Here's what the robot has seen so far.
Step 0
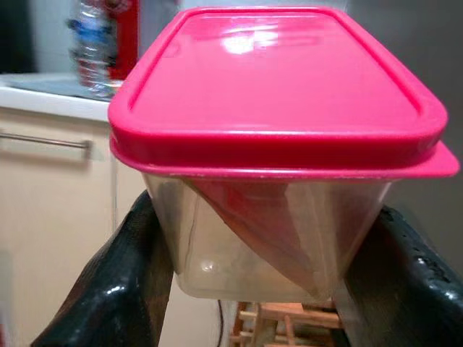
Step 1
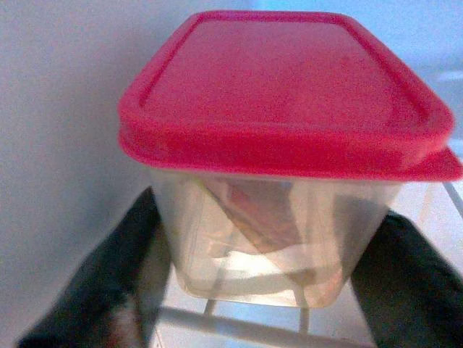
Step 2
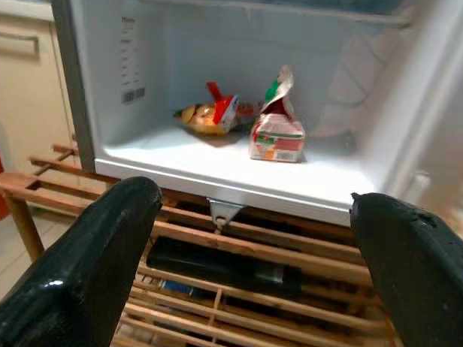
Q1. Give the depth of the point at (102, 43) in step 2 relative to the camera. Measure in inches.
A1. 14.4 inches

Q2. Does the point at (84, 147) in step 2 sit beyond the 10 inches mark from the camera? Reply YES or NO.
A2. YES

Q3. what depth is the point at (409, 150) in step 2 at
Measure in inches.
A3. 11.5 inches

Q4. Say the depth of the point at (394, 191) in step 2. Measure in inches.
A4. 12.4 inches

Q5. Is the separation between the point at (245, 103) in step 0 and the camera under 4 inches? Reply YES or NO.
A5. YES

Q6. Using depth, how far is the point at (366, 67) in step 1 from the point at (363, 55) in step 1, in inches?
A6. 0.3 inches

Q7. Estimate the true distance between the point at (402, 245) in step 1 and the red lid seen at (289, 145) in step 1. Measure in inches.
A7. 1.5 inches

